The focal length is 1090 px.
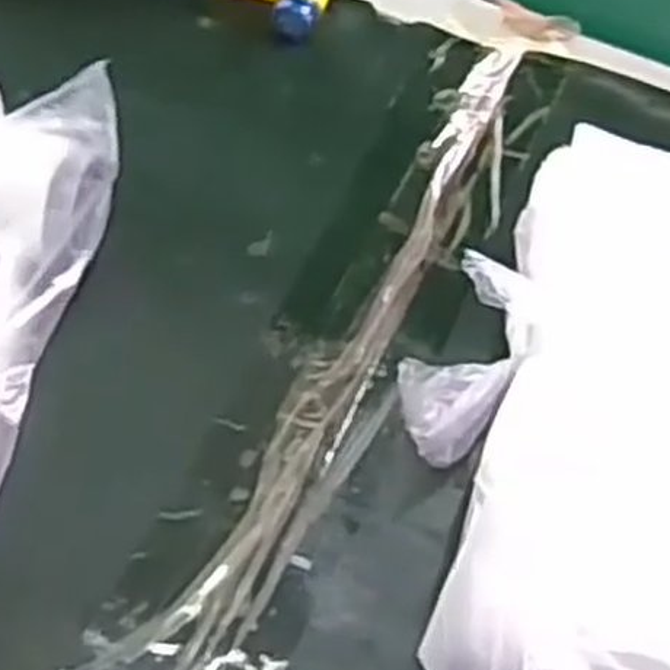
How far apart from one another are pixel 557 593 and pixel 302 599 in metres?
0.102

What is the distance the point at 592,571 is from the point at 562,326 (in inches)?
4.04

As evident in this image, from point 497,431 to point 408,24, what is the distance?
276 mm

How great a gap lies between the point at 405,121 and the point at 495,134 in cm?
5.0

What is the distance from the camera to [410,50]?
0.591 meters

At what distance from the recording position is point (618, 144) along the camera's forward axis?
48.1 cm

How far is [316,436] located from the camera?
0.471 m

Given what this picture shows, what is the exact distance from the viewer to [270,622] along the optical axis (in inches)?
16.93

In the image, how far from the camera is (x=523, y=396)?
1.428ft

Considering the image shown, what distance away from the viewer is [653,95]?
56.2 centimetres

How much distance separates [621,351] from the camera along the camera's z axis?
454 mm

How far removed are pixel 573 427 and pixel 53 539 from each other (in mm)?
265

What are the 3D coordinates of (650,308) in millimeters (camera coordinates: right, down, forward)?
(135, -12, 463)

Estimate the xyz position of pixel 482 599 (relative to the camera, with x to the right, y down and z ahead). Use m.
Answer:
(0.050, 0.088, 0.373)

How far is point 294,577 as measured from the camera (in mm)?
439

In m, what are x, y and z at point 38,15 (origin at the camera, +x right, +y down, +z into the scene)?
(-0.164, -0.177, 0.592)

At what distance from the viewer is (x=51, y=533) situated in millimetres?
545

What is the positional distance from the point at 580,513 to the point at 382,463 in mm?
89
